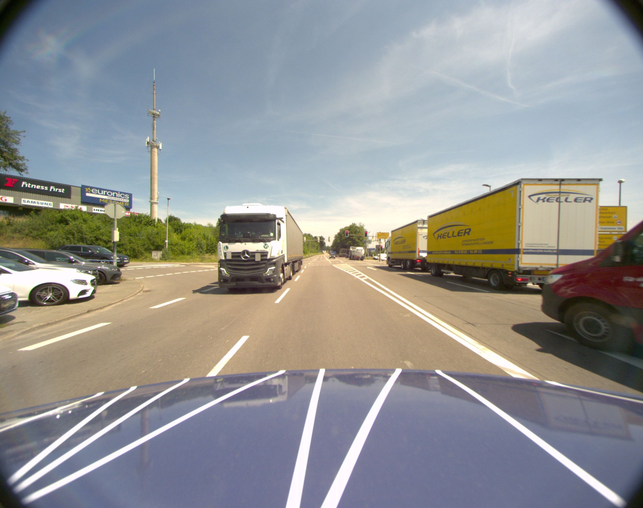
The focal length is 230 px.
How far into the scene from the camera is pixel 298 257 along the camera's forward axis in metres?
18.1

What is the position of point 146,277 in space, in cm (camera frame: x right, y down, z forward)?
(-1224, 143, 1565)

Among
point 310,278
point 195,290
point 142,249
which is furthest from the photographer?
point 142,249

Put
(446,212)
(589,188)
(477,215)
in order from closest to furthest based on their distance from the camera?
(589,188), (477,215), (446,212)

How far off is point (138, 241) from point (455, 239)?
34.7m

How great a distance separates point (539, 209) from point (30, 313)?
15.8m

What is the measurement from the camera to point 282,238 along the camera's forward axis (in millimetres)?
10586

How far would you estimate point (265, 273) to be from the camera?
355 inches

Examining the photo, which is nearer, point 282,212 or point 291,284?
point 282,212

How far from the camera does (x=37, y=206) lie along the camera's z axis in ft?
116

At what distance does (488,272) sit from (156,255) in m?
36.1

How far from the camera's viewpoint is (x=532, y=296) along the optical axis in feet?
27.4

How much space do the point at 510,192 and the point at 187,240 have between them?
4408 cm

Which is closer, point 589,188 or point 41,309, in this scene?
point 41,309

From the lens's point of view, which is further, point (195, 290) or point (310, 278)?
point (310, 278)

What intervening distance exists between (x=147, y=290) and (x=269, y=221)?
7548mm

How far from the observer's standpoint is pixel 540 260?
7.44 m

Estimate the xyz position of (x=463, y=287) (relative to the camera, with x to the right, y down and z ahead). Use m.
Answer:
(6.57, 1.44, 10.51)

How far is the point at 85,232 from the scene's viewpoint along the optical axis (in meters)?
24.8

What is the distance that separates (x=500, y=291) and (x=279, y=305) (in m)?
8.30

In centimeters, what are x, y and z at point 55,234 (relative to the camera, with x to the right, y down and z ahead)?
(-2975, -251, 2512)

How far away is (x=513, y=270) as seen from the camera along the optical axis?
7996 millimetres

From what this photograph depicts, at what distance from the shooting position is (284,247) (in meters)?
11.0
